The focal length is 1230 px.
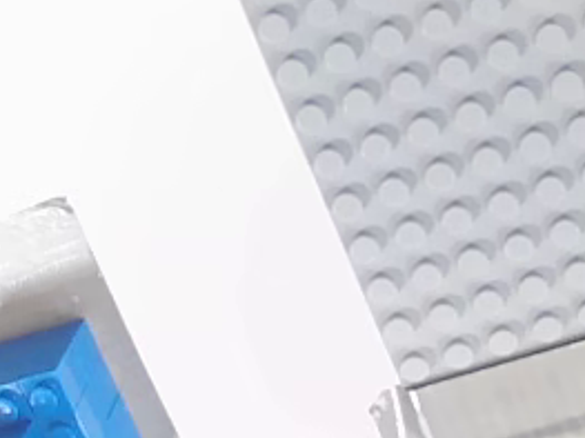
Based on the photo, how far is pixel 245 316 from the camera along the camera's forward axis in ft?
0.712

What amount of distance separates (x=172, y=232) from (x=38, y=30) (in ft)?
0.140

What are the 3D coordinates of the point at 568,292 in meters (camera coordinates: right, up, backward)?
(0.047, -0.013, -0.207)

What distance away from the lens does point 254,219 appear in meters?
0.209

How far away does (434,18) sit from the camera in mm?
190

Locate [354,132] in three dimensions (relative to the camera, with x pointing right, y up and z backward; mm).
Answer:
(10, 14, -201)

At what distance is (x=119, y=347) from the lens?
0.223 m

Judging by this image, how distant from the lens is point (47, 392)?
0.204 meters

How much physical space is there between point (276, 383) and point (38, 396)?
0.147 feet

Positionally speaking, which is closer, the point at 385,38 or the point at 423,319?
the point at 385,38

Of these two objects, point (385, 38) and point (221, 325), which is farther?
point (221, 325)

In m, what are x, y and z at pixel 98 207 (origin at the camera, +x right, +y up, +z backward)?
(-0.034, 0.002, -0.212)

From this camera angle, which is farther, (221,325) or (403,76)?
(221,325)

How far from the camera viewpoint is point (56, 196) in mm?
212

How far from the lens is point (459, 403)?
0.218m

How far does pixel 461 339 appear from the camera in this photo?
213 mm

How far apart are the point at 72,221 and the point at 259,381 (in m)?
0.045

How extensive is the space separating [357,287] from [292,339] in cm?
1.6

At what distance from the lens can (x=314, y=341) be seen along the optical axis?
21.7 centimetres

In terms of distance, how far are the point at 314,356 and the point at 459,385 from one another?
0.026m
